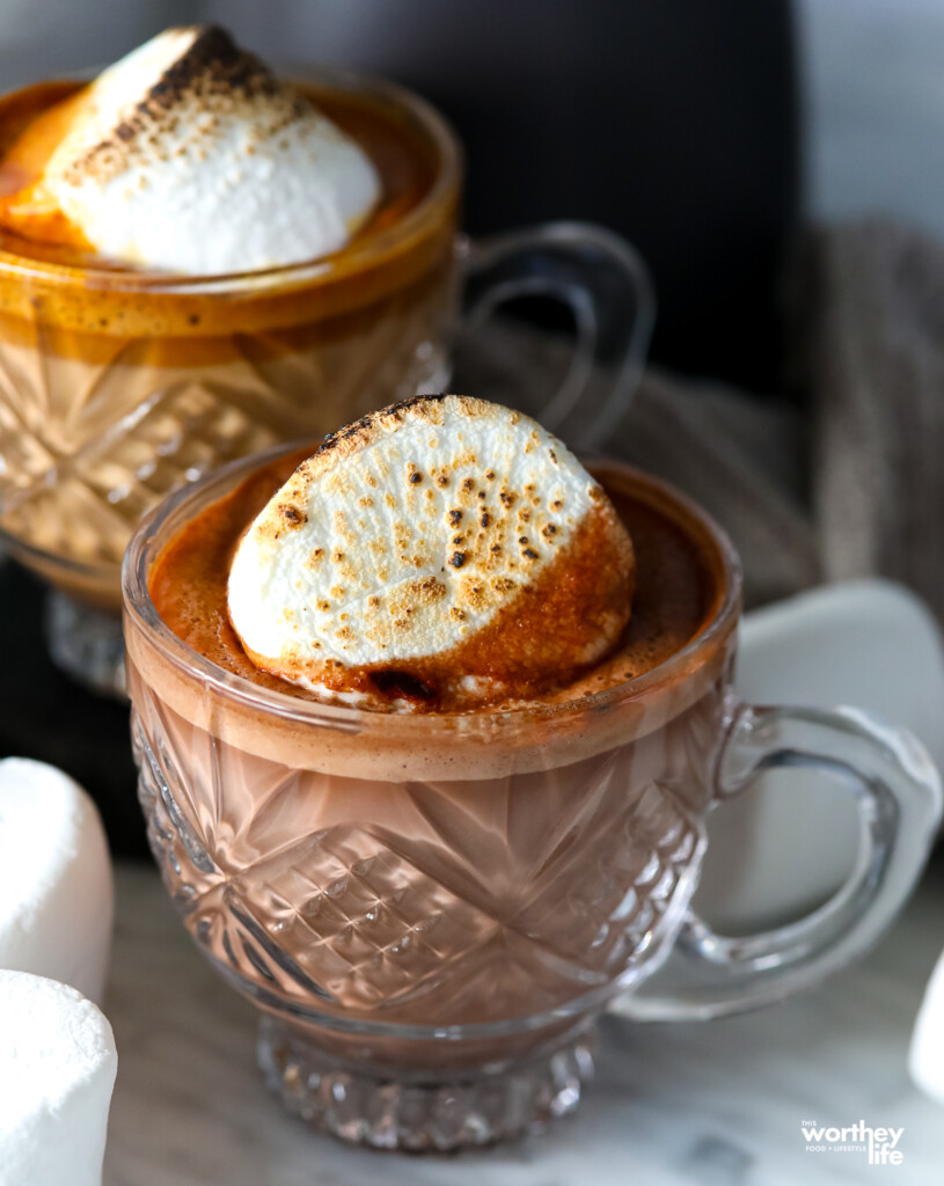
The segment joining the glass rim @ (373, 718) and the glass pedestal foot @ (419, 1095) has a length of 3.2 inches.
The segment joining the spot at (754, 140) and the toasted marshmallow @ (436, 562) has a length of 8.7 inches.
The segment joining the spot at (221, 610) and the spot at (95, 198) has a length of 3.3 inches.
The toasted marshmallow @ (436, 562) has a depth from the camera of 11.9 inches.
Out of the spot at (95, 198) and the glass rim @ (373, 718), closest to the camera is the glass rim @ (373, 718).
The camera sees the glass pedestal foot @ (419, 1095) at a depth of 13.6 inches.
